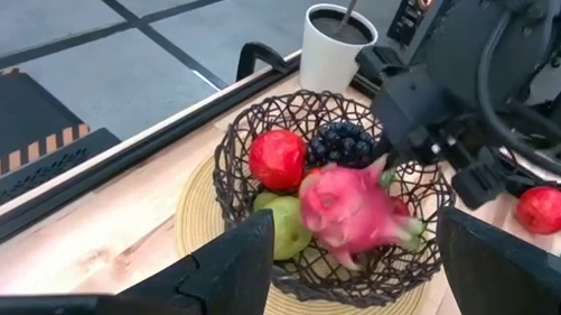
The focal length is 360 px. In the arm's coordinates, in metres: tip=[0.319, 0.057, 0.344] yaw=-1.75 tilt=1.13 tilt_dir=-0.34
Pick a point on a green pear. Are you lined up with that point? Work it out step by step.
Green pear: pixel (283, 229)
Spot straight below the gripper: below the image
Offset right in the image ≈ 0.029 m
Offset up in the image ≈ 0.170 m
Image right, in the arm's axes = (cos(yaw), sin(yaw)) = (cos(-1.75), sin(-1.75)) = (-0.178, -0.984)
Image up, in the arm's axes = (-sin(yaw), cos(yaw)) = (0.984, -0.178)
Move = offset right × image right + offset up × image up = 0.029 × (-0.178, -0.984) + 0.170 × (0.984, -0.178) = (0.162, -0.059) m
New position = tip + move = (0.319, 0.057) + (0.162, -0.059) = (0.481, -0.002) m
Length of the move = √(0.162² + (-0.059)²) = 0.172 m
Lined up (within 0.02 m)? 0.172 ≥ 0.02, so no
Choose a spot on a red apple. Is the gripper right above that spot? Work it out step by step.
Red apple: pixel (277, 158)
Spot straight below the gripper: below the image
Offset right in the image ≈ 0.009 m
Offset up in the image ≈ 0.259 m
Image right, in the arm's axes = (cos(yaw), sin(yaw)) = (cos(-1.75), sin(-1.75)) = (-0.178, -0.984)
Image up, in the arm's axes = (-sin(yaw), cos(yaw)) = (0.984, -0.178)
Move = offset right × image right + offset up × image up = 0.009 × (-0.178, -0.984) + 0.259 × (0.984, -0.178) = (0.253, -0.055) m
New position = tip + move = (0.319, 0.057) + (0.253, -0.055) = (0.572, 0.002) m
Length of the move = √(0.253² + (-0.055)²) = 0.259 m
Lined up (within 0.02 m)? 0.259 ≥ 0.02, so no
